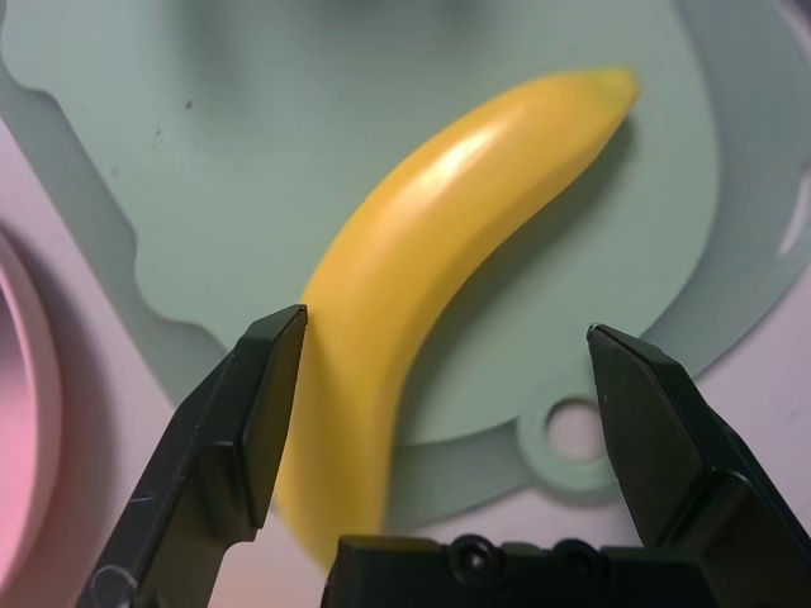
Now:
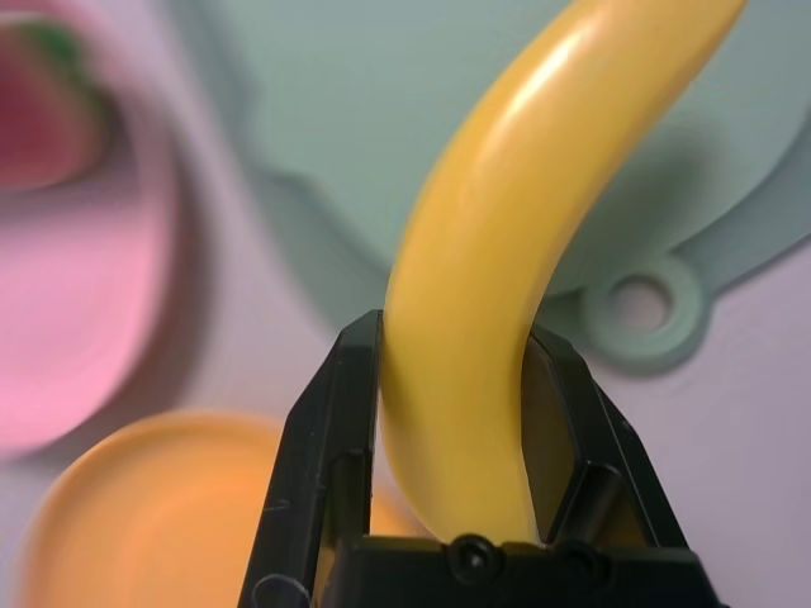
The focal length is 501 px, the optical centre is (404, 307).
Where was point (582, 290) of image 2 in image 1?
[517, 420]
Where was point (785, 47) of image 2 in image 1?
[675, 169]
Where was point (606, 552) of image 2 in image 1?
on the gripper
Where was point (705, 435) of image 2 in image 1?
hidden
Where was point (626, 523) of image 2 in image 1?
on the gripper
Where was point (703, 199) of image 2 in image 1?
[624, 318]
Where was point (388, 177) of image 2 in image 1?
hidden
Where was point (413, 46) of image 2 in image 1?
[318, 179]
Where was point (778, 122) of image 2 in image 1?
[682, 239]
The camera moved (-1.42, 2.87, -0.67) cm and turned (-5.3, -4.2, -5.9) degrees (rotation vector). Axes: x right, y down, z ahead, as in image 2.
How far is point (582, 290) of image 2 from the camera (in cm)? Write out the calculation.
In image 1: (517, 420)
Lens distortion: small
With the camera's turn undone = (517, 420) rotated by (5.3, 4.2, 5.9) degrees = (544, 387)
Disparity in y = 387 − 290 = 97 px
Pixels from centre = 387 − 307 = 80 px
Depth = (focal length × move down − pixels from centre × move ahead) / disparity = (501 × 2.87 − 80 × (-0.67)) / 97 = (1437.87 − (-53.6)) / 97 = 1491.47 / 97 = 15.4 cm
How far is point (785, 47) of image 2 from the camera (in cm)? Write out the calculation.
In image 1: (675, 169)
Lens distortion: small
With the camera's turn undone = (675, 169) rotated by (5.3, 4.2, 5.9) degrees = (750, 143)
Disparity in y = 143 − 47 = 96 px
Pixels from centre = 143 − 307 = -164 px
Depth = (focal length × move down − pixels from centre × move ahead) / disparity = (501 × 2.87 − (-164) × (-0.67)) / 96 = (1437.87 − 109.88) / 96 = 1327.99 / 96 = 13.8 cm
